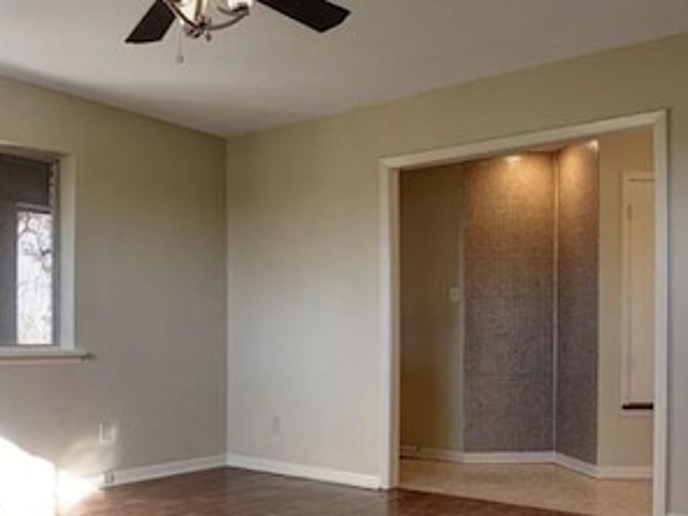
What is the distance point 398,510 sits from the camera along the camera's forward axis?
447 cm

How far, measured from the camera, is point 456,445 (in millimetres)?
6416

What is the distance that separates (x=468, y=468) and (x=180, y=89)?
359cm

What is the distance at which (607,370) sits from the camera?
5.89 m

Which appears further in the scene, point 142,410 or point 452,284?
point 452,284

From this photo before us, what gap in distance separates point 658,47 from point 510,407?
314 cm

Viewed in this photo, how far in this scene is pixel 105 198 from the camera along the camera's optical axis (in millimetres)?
5131

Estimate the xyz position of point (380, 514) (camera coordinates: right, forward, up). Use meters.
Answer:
(0.20, 4.34, -1.49)

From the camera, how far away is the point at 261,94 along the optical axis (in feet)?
16.6

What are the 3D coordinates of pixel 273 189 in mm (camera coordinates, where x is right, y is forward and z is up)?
(-562, 5895, 513)

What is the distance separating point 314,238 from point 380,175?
667 millimetres

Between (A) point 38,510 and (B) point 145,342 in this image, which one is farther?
(B) point 145,342

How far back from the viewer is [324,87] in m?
4.99

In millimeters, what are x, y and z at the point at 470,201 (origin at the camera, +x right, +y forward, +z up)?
(1028, 6672, 455)

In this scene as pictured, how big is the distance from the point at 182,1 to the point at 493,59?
8.02 ft

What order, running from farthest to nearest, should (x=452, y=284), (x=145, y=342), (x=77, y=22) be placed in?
(x=452, y=284) > (x=145, y=342) > (x=77, y=22)

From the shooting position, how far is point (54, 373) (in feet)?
15.3

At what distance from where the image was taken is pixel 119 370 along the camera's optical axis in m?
5.10

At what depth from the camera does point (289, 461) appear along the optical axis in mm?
5572

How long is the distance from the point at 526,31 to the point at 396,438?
2.64 m

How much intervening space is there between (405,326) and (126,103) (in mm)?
3146

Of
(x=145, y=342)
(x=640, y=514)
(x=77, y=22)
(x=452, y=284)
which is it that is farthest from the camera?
(x=452, y=284)

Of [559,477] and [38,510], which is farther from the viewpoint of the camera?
[559,477]
